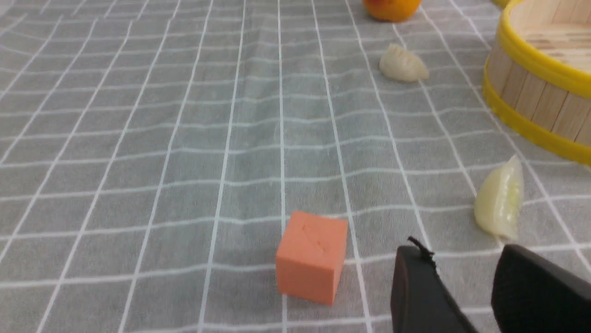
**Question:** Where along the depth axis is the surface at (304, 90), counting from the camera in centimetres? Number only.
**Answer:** 42.2

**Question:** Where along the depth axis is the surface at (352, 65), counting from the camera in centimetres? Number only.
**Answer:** 45.8

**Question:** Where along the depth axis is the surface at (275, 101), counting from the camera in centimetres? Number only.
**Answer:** 40.9

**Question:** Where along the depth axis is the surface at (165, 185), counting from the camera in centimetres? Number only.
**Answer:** 32.2

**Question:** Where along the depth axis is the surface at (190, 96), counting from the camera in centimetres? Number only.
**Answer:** 41.9

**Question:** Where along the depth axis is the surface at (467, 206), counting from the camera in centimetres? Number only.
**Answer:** 29.9

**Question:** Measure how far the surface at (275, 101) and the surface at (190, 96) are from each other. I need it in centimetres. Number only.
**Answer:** 8.6

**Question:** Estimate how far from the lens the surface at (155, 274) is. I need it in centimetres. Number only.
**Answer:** 26.2

